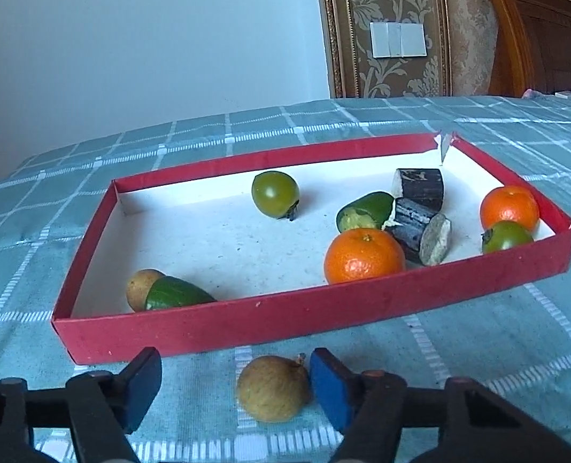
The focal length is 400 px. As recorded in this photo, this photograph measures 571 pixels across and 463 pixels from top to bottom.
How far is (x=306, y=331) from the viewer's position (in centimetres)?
19.2

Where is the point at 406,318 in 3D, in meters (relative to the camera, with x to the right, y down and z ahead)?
(0.065, 0.045, 0.202)

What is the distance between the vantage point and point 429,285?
0.626 ft

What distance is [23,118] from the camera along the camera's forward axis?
693 millimetres

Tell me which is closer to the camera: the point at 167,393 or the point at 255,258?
the point at 167,393

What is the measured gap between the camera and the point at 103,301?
22.3 cm

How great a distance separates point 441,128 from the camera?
50.3 centimetres

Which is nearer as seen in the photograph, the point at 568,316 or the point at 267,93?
the point at 568,316

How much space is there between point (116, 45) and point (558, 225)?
2.692 ft

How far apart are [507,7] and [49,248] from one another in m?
1.31

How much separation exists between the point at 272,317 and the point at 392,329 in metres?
0.06

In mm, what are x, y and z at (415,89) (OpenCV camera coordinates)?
(347, -374, 967)

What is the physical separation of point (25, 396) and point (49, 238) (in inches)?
11.33

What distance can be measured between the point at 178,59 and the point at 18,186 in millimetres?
463

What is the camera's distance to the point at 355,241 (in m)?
0.20

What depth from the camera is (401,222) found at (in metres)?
0.23

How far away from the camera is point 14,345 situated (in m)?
0.20

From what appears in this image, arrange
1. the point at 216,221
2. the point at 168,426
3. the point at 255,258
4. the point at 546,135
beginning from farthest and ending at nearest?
the point at 546,135 > the point at 216,221 > the point at 255,258 > the point at 168,426

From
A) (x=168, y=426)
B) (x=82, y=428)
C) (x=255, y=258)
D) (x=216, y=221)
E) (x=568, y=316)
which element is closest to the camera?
(x=82, y=428)

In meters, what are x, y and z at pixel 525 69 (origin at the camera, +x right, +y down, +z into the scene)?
(0.752, -0.505, 0.993)

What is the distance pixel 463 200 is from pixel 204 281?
220 mm

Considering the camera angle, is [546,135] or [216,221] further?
[546,135]

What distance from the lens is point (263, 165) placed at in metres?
0.34
